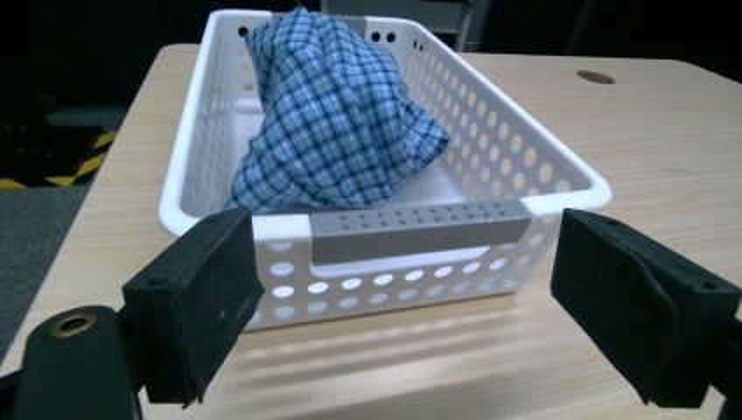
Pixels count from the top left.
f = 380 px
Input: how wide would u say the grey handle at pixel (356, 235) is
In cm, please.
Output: About 1.6 centimeters.
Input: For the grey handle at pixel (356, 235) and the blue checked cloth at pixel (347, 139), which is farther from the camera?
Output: The blue checked cloth.
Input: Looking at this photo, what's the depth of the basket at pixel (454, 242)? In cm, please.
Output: About 13.5 centimeters.
